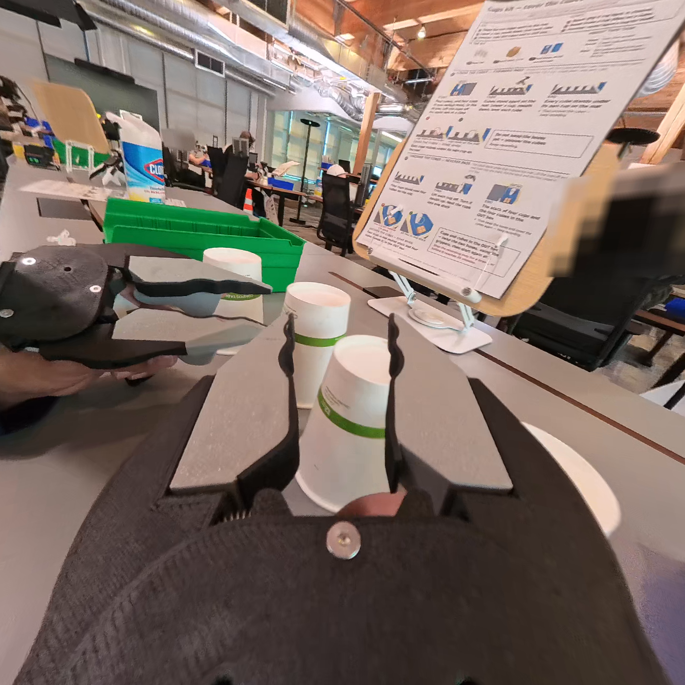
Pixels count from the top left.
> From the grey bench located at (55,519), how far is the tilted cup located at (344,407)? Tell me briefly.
I get 183 millimetres.
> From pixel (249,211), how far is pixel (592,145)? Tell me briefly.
I get 3610 millimetres.
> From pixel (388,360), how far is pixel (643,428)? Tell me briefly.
I get 452 millimetres.
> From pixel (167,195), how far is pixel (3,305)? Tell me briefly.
I get 1446 millimetres.
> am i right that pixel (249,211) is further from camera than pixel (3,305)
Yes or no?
Yes.
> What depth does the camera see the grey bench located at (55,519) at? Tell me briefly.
That's 170 millimetres.
